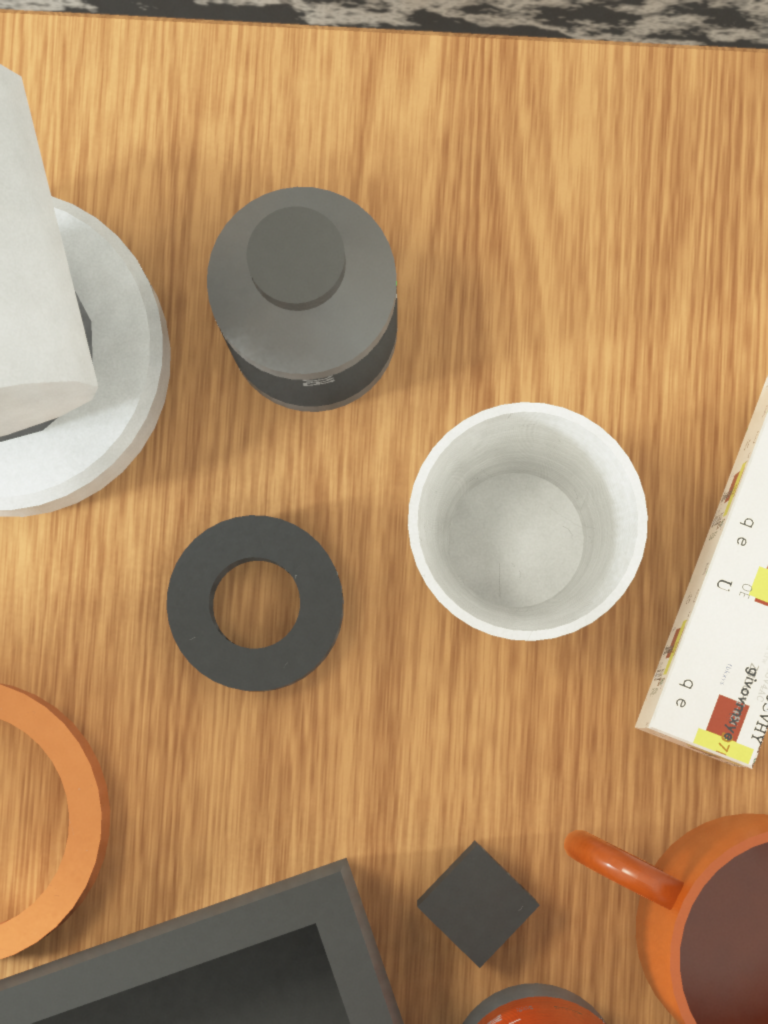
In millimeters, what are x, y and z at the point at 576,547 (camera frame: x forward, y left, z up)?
(827, -69, -13)

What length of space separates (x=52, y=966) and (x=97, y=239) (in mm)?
250

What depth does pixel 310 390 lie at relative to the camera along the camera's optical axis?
0.78 metres

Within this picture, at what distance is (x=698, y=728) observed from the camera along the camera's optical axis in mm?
776

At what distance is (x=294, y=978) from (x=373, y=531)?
160 mm

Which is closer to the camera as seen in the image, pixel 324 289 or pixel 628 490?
pixel 324 289

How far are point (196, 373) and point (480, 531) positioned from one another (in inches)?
4.62

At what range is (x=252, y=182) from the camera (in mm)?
844

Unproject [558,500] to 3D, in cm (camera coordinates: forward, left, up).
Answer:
(82.8, -6.2, 0.4)

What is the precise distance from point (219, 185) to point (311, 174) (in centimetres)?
3.4

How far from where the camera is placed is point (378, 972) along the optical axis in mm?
763

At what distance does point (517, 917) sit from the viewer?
2.591 ft

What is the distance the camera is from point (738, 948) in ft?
2.67

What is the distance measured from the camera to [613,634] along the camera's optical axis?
828 mm

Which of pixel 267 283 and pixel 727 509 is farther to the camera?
pixel 727 509

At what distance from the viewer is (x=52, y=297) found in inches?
25.33

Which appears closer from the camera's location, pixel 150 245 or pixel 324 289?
pixel 324 289
